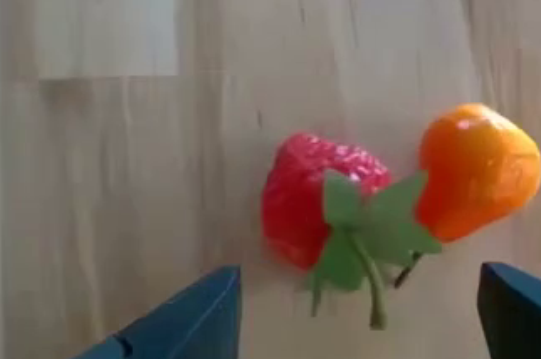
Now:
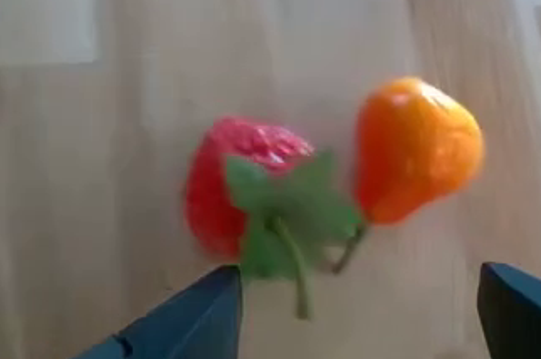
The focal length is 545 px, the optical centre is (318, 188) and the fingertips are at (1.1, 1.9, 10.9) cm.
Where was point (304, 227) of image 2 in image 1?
[379, 243]
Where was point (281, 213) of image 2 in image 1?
[356, 230]
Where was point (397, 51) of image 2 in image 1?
[457, 75]
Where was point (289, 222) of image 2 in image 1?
[364, 238]
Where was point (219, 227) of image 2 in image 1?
[299, 240]
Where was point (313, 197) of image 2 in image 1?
[390, 216]
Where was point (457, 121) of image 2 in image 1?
[521, 147]
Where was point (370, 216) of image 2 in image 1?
[434, 234]
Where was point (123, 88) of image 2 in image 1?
[203, 102]
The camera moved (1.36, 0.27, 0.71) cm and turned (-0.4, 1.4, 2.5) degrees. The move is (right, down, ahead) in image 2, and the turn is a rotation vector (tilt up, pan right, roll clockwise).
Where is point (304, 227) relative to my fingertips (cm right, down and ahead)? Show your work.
Match in image 1: (379, 243)
Lens distortion: small
Corrected for the turn = (379, 243) rotated by (0.4, -1.4, -2.5) degrees = (368, 237)
Disparity in x = 368 - 304 = 64 px
Pixels from centre = 368 - 318 = 50 px
Depth = (focal length · move right - pixels from centre · move ahead) / disparity = (545 · 1.36 - 50 · 0.71) / 64 = (741.2 - 35.5) / 64 = 705.7 / 64 = 11.0 cm
Right of the camera = (x - centre x) · depth / focal length = (304 - 318) · 11.0 / 545 = -0.3 cm
Down from the camera = (y - centre y) · depth / focal length = (227 - 188) · 11.0 / 545 = 0.8 cm
Offset = (right, down, depth) - fingertips = (-0.3, 0.8, 11.0) - (1.1, 1.9, 10.9) = (-1.4, -1.1, 0.1) cm
Would closing now pinch that exact spot? yes
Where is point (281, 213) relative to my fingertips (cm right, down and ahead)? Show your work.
Match in image 1: (356, 230)
Lens distortion: small
Corrected for the turn = (356, 230) rotated by (0.4, -1.4, -2.5) degrees = (344, 225)
Disparity in x = 344 - 281 = 63 px
Pixels from centre = 344 - 318 = 26 px
Depth = (focal length · move right - pixels from centre · move ahead) / disparity = (545 · 1.36 - 26 · 0.71) / 63 = (741.2 - 18.46) / 63 = 722.74 / 63 = 11.5 cm
Right of the camera = (x - centre x) · depth / focal length = (281 - 318) · 11.5 / 545 = -0.8 cm
Down from the camera = (y - centre y) · depth / focal length = (213 - 188) · 11.5 / 545 = 0.5 cm
Offset = (right, down, depth) - fingertips = (-0.8, 0.5, 11.5) - (1.1, 1.9, 10.9) = (-1.9, -1.4, 0.6) cm
Would closing now pinch that exact spot? maybe
